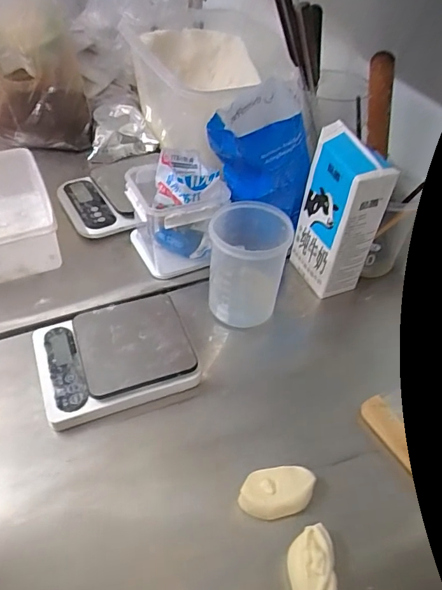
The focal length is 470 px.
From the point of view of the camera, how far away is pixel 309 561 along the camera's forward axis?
1.299ft

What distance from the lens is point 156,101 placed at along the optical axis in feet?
2.931

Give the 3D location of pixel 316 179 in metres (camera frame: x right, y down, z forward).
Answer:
(0.120, -0.144, 0.587)

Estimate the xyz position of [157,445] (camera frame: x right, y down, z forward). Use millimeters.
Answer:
(-67, 159, 496)

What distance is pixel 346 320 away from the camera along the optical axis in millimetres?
636

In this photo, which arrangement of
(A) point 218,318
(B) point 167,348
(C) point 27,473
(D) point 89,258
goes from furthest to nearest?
(D) point 89,258
(A) point 218,318
(B) point 167,348
(C) point 27,473

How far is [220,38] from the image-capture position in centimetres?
87.2

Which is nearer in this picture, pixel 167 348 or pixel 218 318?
pixel 167 348

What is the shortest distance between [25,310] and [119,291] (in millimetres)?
121

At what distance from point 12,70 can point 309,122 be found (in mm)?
495

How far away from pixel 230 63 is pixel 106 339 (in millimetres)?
614

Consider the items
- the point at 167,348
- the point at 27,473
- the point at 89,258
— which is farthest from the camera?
the point at 89,258

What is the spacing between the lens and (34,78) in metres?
0.767

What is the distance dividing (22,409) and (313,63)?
0.568 meters

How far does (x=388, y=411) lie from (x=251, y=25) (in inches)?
28.71

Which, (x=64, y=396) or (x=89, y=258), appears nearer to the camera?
(x=64, y=396)

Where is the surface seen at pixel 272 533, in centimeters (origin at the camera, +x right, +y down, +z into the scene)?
(5.0, 23.0, 45.0)

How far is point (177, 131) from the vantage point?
83.7 centimetres

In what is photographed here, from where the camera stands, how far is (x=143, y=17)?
81.6cm

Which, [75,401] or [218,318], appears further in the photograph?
[218,318]

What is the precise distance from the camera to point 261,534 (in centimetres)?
44.9

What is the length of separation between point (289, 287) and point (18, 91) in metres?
0.548

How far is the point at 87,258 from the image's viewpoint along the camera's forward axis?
0.688m
